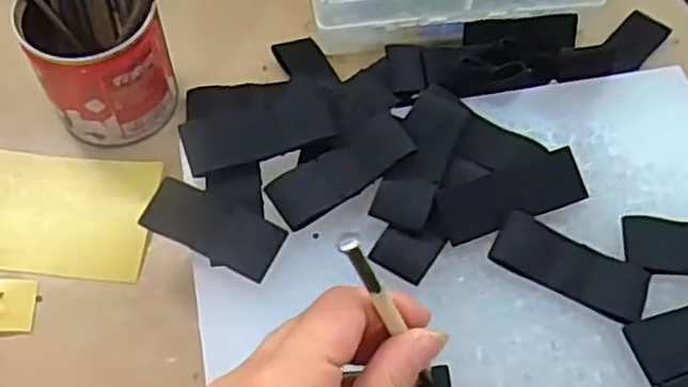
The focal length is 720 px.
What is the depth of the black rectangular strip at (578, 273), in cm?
31.0
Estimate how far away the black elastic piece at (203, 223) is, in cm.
31.2
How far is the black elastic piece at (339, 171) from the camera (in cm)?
32.1
